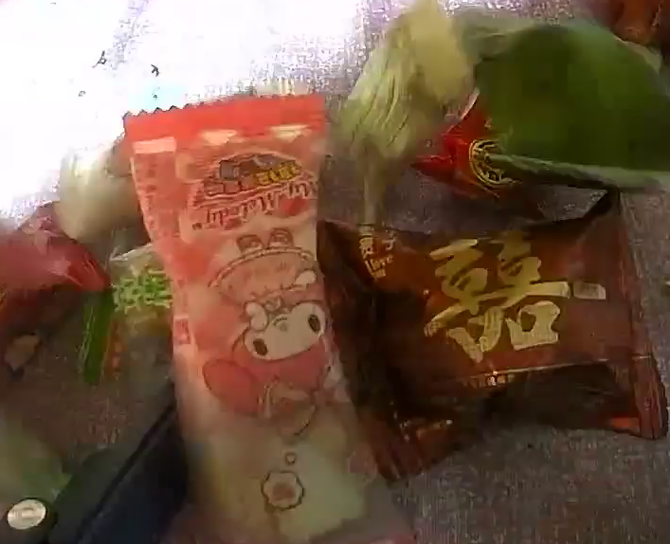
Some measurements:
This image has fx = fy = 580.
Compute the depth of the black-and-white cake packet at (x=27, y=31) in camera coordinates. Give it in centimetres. Can't see any black-and-white cake packet
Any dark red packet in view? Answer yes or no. Yes
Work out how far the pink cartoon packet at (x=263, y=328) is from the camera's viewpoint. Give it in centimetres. 9.0
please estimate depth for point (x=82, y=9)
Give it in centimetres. 22.0
